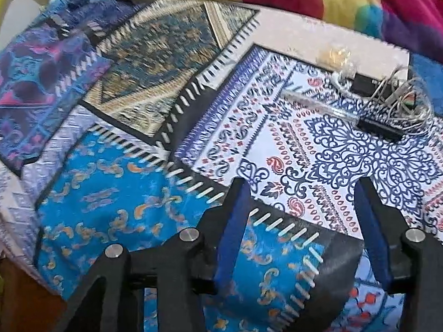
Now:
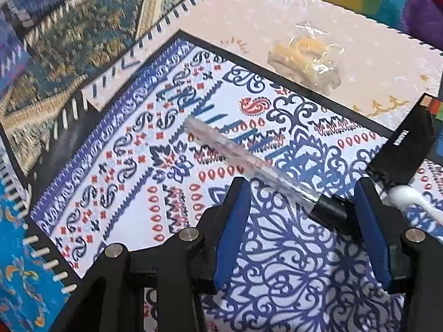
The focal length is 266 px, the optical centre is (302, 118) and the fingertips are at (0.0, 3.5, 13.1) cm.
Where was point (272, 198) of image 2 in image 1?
[336, 122]
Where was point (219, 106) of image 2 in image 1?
[296, 82]
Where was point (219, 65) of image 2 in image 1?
[288, 62]
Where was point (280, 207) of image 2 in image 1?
[341, 125]
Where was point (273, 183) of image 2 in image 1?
[335, 115]
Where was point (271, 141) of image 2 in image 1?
[329, 97]
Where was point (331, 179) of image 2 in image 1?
[361, 112]
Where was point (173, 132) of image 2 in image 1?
[274, 96]
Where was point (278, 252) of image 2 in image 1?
[346, 145]
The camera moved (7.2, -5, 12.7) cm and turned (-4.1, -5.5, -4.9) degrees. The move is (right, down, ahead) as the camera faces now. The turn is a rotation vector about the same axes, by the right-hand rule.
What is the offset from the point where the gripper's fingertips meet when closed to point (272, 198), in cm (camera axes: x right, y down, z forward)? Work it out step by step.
Same point in image 1: (336, 122)
Lens distortion: small
With the camera's turn undone = (336, 122) rotated by (4.1, 5.5, 4.9) degrees = (363, 107)
Disparity in x = 363 - 272 = 91 px
Pixels from centre = 363 - 302 = 61 px
Depth = (focal length · move right - pixels from centre · move ahead) / disparity = (266 · 7.2 - 61 · 12.7) / 91 = (1915.2 - 774.7) / 91 = 1140.5 / 91 = 12.5 cm
Right of the camera ≈ -1.5 cm
Down from the camera ≈ 3.9 cm
Offset = (right, down, depth) - fingertips = (-1.5, 3.9, 12.5) - (0.0, 3.5, 13.1) = (-1.5, 0.4, -0.6) cm
Is that point where the fingertips would close? yes
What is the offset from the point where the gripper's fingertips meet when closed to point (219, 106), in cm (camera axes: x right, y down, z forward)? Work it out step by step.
Same point in image 1: (296, 82)
Lens distortion: small
With the camera's turn undone = (296, 82) rotated by (4.1, 5.5, 4.9) degrees = (326, 63)
Disparity in x = 326 - 219 = 107 px
Pixels from centre = 326 - 302 = 24 px
Depth = (focal length · move right - pixels from centre · move ahead) / disparity = (266 · 7.2 - 24 · 12.7) / 107 = (1915.2 - 304.8) / 107 = 1610.4 / 107 = 15.1 cm
Right of the camera ≈ -4.9 cm
Down from the camera ≈ -0.7 cm
Offset = (right, down, depth) - fingertips = (-4.9, -0.7, 15.1) - (0.0, 3.5, 13.1) = (-4.9, -4.2, 2.0) cm
Is that point where the fingertips would close? no
